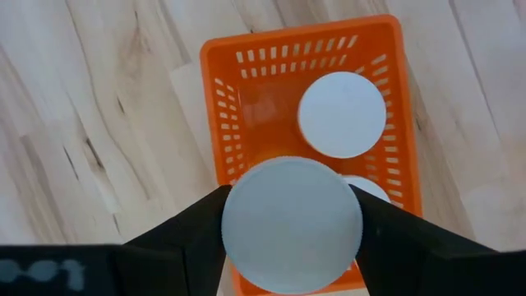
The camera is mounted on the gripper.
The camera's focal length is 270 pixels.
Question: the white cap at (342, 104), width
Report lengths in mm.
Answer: 44 millimetres

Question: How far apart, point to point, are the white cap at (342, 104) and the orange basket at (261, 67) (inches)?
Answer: 2.7 inches

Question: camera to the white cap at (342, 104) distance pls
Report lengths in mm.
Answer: 137 millimetres

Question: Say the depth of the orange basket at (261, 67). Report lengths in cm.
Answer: 17.9 centimetres

